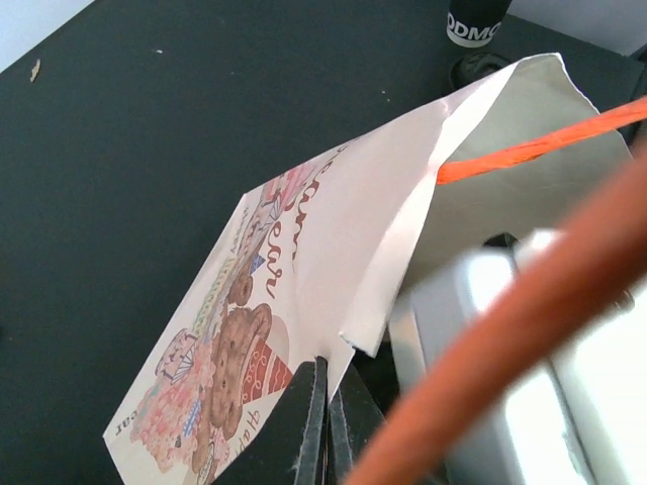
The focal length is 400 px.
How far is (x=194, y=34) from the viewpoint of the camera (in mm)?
546

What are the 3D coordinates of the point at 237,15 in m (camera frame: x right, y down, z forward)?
(-0.124, -0.327, 0.561)

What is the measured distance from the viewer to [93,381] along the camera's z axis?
358mm

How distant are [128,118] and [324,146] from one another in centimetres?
24.4

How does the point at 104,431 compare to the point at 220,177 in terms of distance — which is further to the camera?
the point at 220,177

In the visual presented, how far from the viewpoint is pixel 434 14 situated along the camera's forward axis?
0.554 meters

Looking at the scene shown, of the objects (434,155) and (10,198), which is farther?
(10,198)

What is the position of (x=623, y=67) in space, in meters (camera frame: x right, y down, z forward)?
(0.384, -0.229, 0.505)

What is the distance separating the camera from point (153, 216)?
1.402 ft

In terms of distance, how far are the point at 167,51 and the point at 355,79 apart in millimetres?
259

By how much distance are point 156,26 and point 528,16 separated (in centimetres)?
54.1

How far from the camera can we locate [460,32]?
514 millimetres

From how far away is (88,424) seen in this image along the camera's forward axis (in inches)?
13.52

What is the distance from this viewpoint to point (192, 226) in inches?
16.58

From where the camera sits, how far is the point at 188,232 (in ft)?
1.372

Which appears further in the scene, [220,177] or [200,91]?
[200,91]

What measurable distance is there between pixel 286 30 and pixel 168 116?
0.207 metres
